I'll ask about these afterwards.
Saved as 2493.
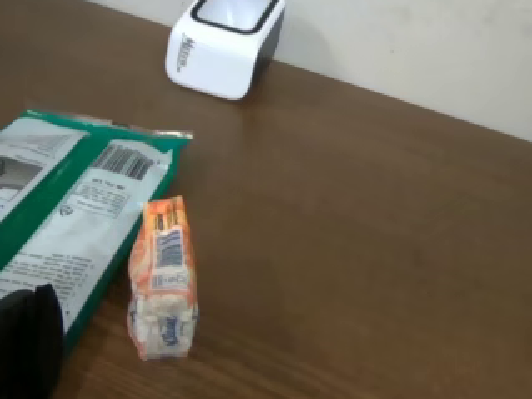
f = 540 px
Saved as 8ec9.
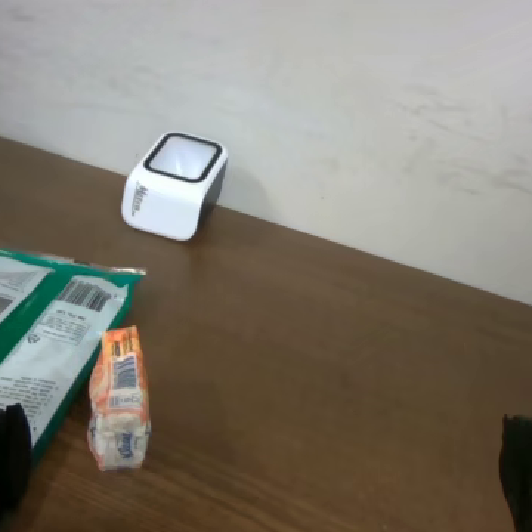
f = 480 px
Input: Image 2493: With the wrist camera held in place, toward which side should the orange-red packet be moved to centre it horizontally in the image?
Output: right
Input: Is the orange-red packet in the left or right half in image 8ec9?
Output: left
